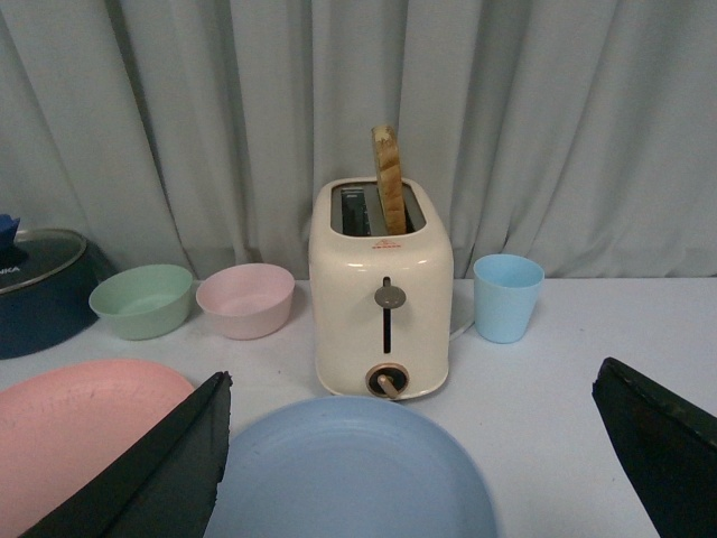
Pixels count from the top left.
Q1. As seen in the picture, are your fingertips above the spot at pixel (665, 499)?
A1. yes

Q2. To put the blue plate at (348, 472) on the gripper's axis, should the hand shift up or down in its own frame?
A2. down

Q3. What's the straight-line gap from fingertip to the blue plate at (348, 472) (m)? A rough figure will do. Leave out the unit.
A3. 0.30

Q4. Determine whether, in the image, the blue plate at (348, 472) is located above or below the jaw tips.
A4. below

